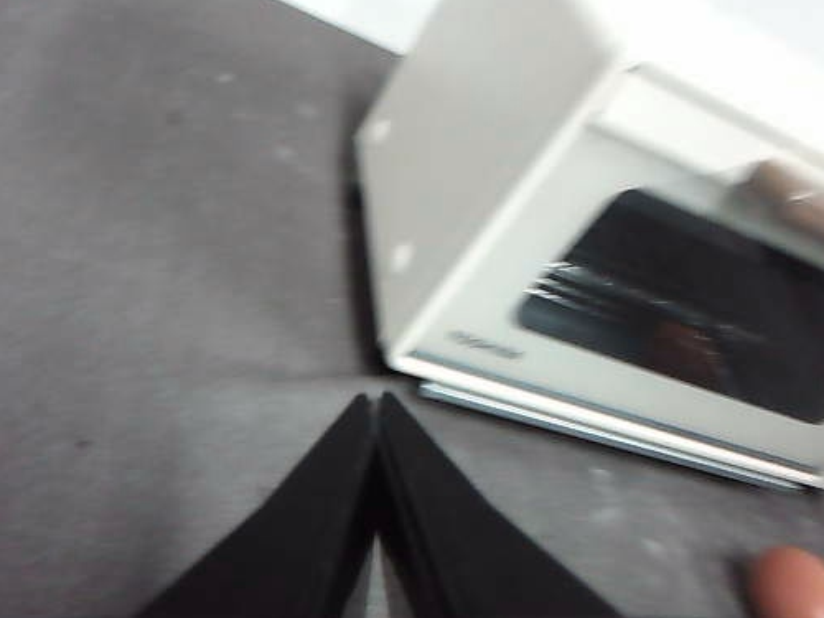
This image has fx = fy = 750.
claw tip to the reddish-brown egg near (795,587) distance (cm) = 37
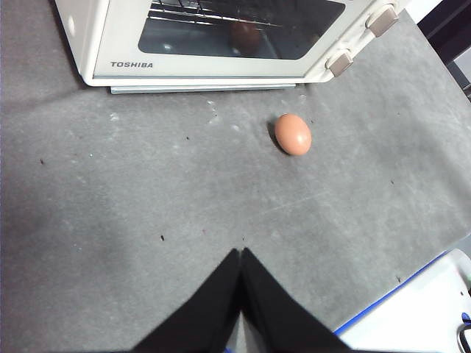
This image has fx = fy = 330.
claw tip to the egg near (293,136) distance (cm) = 33
